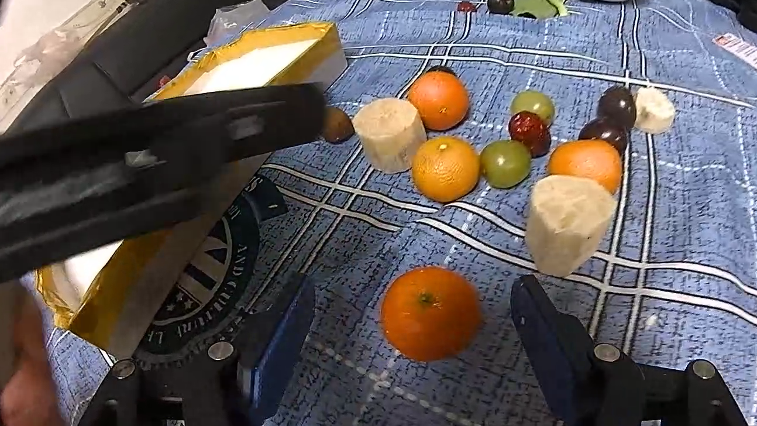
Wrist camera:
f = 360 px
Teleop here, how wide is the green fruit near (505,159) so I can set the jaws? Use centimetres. 2.4 cm.
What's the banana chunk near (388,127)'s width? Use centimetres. 3.4 cm.
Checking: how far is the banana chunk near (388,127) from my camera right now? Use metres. 0.184 m.
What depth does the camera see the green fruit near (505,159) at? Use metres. 0.166 m.
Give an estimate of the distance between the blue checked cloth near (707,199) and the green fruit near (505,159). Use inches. 4.4 in.
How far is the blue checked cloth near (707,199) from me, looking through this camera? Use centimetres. 13.8 cm.
